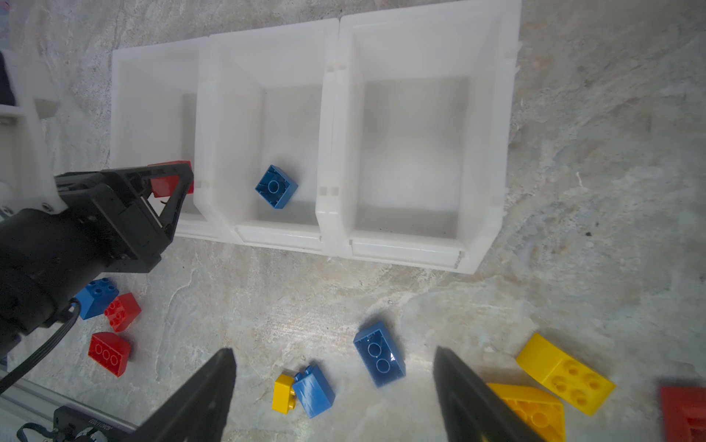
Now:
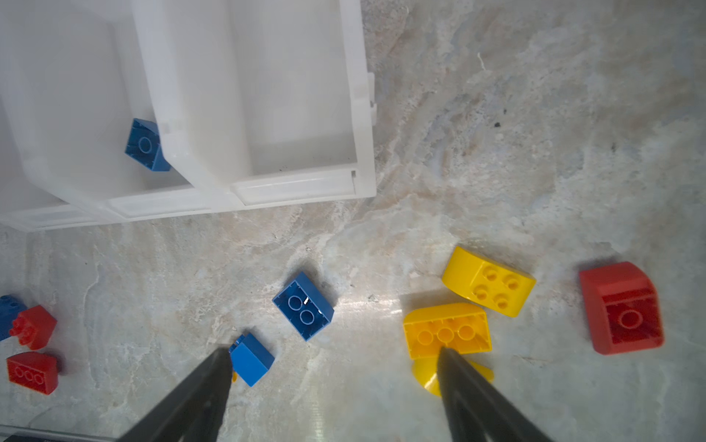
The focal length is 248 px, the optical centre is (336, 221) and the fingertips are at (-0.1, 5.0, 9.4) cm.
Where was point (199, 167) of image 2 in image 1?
[338, 223]
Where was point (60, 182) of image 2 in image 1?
[216, 208]
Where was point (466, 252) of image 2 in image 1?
[547, 341]
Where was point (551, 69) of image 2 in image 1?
[645, 198]
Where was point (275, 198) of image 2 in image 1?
[380, 255]
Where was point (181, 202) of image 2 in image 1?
[297, 240]
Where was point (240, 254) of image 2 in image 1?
[325, 292]
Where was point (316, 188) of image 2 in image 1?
[421, 256]
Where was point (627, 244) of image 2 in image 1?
out of view
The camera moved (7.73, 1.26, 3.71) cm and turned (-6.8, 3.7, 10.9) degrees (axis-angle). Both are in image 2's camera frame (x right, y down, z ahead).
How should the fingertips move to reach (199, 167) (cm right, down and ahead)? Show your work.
Same point in image 1: (338, 223)
Lens distortion: small
Corrected for the turn = (338, 223) rotated by (6.8, -3.7, -10.9) degrees = (320, 195)
Shift in x = 320 - 199 = 121 px
Pixels from centre = 320 - 336 = -16 px
Depth = (focal length · move right - pixels from centre · move ahead) / shift = (248 · 7.73 - (-16) · 3.71) / 121 = (1917.04 - (-59.36)) / 121 = 1976.4 / 121 = 16.3 cm
Right of the camera ≈ -8.9 cm
Down from the camera ≈ -3.3 cm
From the fingertips = (right, down, depth) - fingertips = (-8.9, -3.3, 16.3) - (-0.1, 5.0, 9.4) = (-8.8, -8.3, 6.9) cm
Between the fingers? no
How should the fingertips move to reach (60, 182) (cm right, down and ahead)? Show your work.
Same point in image 1: (216, 208)
Lens distortion: small
Corrected for the turn = (216, 208) rotated by (6.8, -3.7, -10.9) degrees = (191, 203)
Shift in x = 191 - 60 = 131 px
Pixels from centre = 191 - 336 = -145 px
Depth = (focal length · move right - pixels from centre · move ahead) / shift = (248 · 7.73 - (-145) · 3.71) / 131 = (1917.04 - (-537.95)) / 131 = 2454.99 / 131 = 18.7 cm
Right of the camera ≈ -20.9 cm
Down from the camera ≈ -2.8 cm
From the fingertips = (right, down, depth) - fingertips = (-20.9, -2.8, 18.7) - (-0.1, 5.0, 9.4) = (-20.8, -7.8, 9.3) cm
Between the fingers? no
